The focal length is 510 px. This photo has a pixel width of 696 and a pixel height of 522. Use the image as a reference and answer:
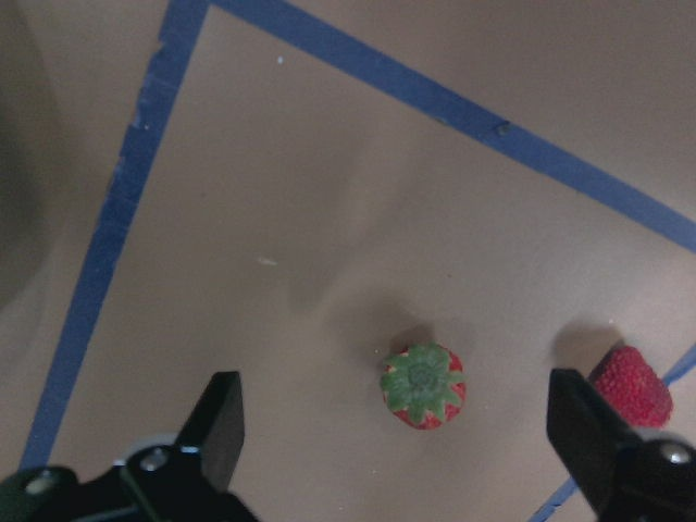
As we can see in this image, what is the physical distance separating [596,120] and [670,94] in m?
0.026

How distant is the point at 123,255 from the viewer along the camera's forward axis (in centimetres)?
16.8

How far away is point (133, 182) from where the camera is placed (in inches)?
6.20

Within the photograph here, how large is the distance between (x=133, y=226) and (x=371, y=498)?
165mm

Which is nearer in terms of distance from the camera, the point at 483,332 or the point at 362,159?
the point at 362,159

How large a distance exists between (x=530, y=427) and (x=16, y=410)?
0.695 feet

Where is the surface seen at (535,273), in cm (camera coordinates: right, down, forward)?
(6.8, 0.5, 19.2)

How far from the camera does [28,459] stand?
20.3 centimetres

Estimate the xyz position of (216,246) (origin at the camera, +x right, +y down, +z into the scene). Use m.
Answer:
(-0.047, -0.004, 0.171)

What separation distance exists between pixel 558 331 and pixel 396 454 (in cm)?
8.9

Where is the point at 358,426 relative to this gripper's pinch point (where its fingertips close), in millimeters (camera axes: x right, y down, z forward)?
(-11, 33, 58)

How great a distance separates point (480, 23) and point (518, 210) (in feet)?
0.208

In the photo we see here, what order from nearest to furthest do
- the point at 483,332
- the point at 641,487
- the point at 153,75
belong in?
the point at 641,487 < the point at 153,75 < the point at 483,332

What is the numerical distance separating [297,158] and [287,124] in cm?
1.1

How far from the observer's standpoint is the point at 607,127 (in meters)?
0.169

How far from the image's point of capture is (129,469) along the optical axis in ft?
0.317

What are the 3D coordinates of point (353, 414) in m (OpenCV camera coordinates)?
(-0.001, 0.065, 0.213)

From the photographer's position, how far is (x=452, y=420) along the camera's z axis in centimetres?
22.3

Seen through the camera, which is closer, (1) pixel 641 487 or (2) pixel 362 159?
(1) pixel 641 487

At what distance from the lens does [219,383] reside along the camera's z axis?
5.34 inches

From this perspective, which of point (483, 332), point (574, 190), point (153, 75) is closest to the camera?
point (153, 75)

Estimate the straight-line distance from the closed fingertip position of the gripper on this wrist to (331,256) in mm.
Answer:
48

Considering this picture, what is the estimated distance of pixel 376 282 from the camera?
0.607ft

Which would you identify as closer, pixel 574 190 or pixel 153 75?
pixel 153 75

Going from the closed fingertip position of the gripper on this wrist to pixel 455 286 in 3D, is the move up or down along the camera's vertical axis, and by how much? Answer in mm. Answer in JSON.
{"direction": "up", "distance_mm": 28}

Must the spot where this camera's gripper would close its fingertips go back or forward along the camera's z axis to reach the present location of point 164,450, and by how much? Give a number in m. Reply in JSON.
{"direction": "back", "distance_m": 0.056}

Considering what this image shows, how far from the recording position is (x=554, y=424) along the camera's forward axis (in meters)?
0.139
